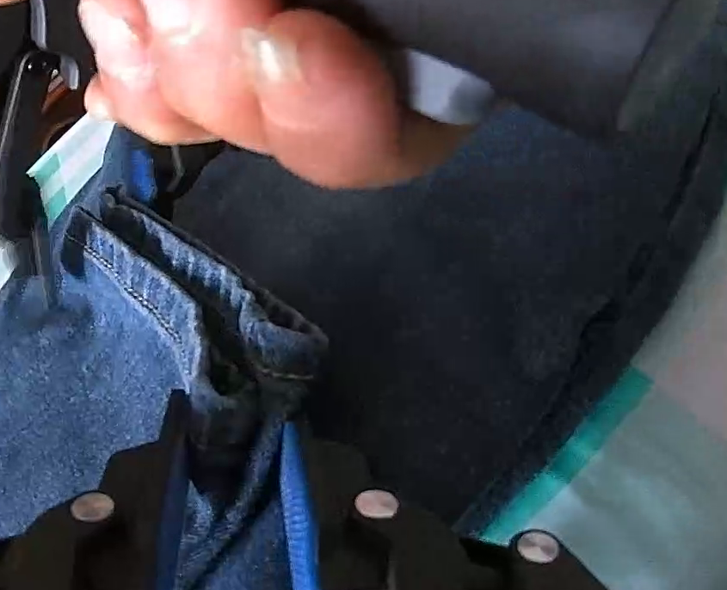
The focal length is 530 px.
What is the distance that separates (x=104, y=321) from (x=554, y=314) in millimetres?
151

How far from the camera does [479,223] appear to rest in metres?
0.136

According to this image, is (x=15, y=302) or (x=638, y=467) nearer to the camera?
(x=638, y=467)

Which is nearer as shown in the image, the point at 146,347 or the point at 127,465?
the point at 127,465

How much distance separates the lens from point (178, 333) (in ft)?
0.473

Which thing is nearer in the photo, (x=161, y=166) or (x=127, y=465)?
(x=127, y=465)

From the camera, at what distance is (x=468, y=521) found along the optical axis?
0.102 metres

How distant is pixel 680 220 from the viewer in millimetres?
116

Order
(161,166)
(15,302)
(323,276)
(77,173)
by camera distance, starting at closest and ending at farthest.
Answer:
(323,276), (161,166), (15,302), (77,173)

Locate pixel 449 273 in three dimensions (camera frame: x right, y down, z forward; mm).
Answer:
(22, -5, 132)

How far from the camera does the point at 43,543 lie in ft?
0.191

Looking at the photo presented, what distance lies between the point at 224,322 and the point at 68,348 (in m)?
0.093

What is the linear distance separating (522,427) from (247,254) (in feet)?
0.326

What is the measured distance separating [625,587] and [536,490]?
29 mm

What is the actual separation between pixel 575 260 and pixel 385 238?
0.053 metres

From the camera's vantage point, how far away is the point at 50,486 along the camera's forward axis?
14.4 cm

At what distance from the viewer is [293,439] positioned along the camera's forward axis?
102 millimetres

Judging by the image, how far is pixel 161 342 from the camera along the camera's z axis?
0.152 metres

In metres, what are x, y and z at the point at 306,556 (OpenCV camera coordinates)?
(-0.007, 0.040, 0.073)

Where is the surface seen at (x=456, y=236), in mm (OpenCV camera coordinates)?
(25, -15, 137)

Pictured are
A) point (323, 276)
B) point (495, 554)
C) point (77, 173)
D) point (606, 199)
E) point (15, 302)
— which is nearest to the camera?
point (495, 554)

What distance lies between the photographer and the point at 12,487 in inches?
5.87

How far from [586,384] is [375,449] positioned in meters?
0.049
